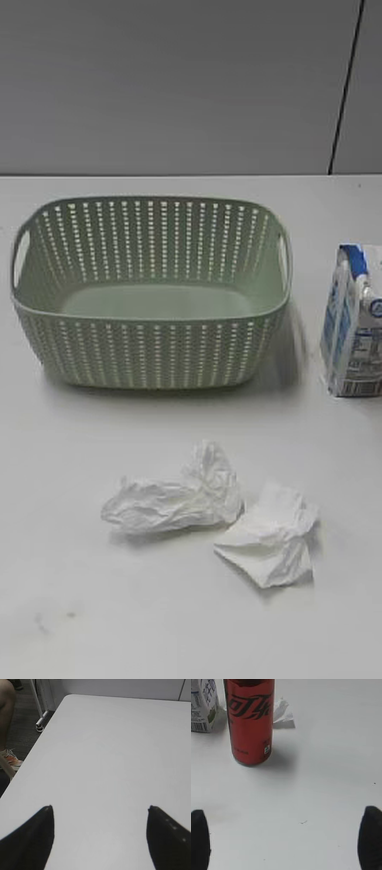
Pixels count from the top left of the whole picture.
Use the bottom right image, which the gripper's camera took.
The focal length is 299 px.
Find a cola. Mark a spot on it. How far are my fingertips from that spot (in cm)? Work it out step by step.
Where the fingertips would meet: pixel (286, 833), depth ≈ 12.1 cm
Cola: pixel (250, 706), depth ≈ 32.8 cm
Ahead = object depth - fingertip depth = 32.8 - 12.1 = 20.7 cm
Right of the fingertips ≈ -4.1 cm
Down from the fingertips ≈ -9.5 cm
Straight-line distance = √(ahead² + right² + down²) = √(20.7² + (-4.1)² + (-9.5)²) = 23.1 cm
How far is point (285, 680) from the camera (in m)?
0.536
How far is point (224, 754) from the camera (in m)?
0.417
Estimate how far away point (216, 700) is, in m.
0.449
